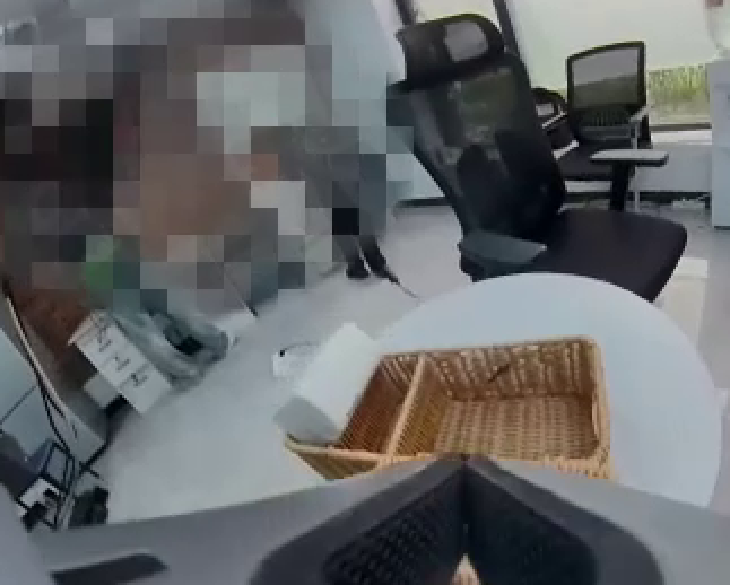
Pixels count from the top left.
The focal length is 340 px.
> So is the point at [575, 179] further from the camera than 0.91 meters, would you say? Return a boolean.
true
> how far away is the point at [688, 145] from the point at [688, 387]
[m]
1.95 meters
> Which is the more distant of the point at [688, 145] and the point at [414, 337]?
the point at [688, 145]
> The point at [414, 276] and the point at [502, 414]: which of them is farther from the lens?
the point at [414, 276]
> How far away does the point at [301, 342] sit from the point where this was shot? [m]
2.26 meters
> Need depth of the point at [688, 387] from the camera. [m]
0.25 meters
